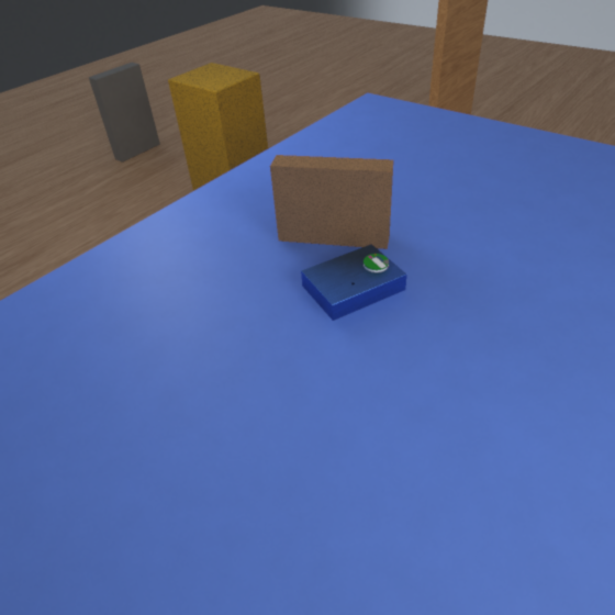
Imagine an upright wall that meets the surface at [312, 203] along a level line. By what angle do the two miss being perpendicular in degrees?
90°.
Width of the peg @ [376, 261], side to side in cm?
4.7 cm.
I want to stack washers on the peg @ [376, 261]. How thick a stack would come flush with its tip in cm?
0.8 cm.
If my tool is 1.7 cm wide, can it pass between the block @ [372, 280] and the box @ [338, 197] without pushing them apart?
Yes.
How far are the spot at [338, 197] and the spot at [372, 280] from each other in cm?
19.1 cm.
